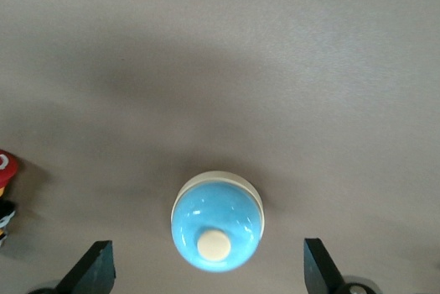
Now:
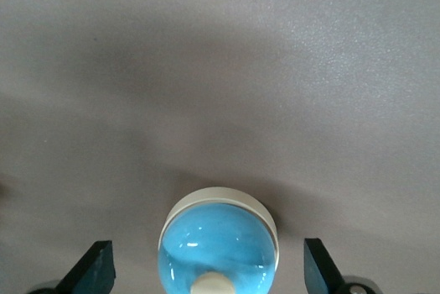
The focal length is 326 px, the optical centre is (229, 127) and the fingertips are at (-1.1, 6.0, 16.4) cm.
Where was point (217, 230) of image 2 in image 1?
[216, 202]
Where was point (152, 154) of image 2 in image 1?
[165, 146]
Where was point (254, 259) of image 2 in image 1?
[244, 222]
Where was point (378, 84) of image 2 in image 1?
[335, 90]
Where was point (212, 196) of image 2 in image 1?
[212, 177]
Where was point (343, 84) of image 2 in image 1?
[308, 90]
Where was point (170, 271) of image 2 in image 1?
[181, 234]
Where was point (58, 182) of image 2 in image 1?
[92, 170]
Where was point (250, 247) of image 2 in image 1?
[241, 214]
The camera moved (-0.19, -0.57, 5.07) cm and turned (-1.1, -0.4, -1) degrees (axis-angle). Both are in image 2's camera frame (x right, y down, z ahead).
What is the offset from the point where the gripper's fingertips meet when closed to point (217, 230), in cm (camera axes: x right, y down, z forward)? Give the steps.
Same point in image 1: (216, 202)
Lens distortion: small
With the camera's turn undone = (216, 202) rotated by (1.1, 0.4, 1) degrees = (217, 195)
Parallax in y = 195 − 230 = -35 px
Pixels from centre = 195 − 127 = 68 px
Depth = (focal length × move down − pixels from centre × move ahead) / parallax = (326 × (-0.57) − 68 × 5.07) / (-35) = (-185.82 − 344.76) / (-35) = -530.58 / (-35) = 15.2 cm
Right of the camera = (x − centre x) × depth / focal length = (217 − 229) × 15.2 / 326 = -0.6 cm
Down from the camera = (y − centre y) × depth / focal length = (230 − 127) × 15.2 / 326 = 4.8 cm
Offset = (right, down, depth) − fingertips = (-0.6, 4.8, 15.2) − (-1.1, 6.0, 16.4) = (0.5, -1.2, -1.2) cm
Would the fingertips close on that exact spot? maybe
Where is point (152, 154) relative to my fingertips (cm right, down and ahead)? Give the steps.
Same point in image 1: (165, 146)
Lens distortion: small
With the camera's turn undone = (165, 146) rotated by (1.1, 0.4, 1) degrees = (167, 139)
Parallax in x = 167 − 152 = 15 px
Pixels from centre = 167 − 229 = -62 px
Depth = (focal length × move right − pixels from centre × move ahead) / parallax = (326 × (-0.19) − (-62) × 5.07) / 15 = (-61.94 − (-314.34)) / 15 = 252.4 / 15 = 16.8 cm
Right of the camera = (x − centre x) × depth / focal length = (152 − 229) × 16.8 / 326 = -4.0 cm
Down from the camera = (y − centre y) × depth / focal length = (154 − 127) × 16.8 / 326 = 1.4 cm
Offset = (right, down, depth) − fingertips = (-4.0, 1.4, 16.8) − (-1.1, 6.0, 16.4) = (-2.9, -4.6, 0.4) cm
Would the fingertips close on that exact spot? no
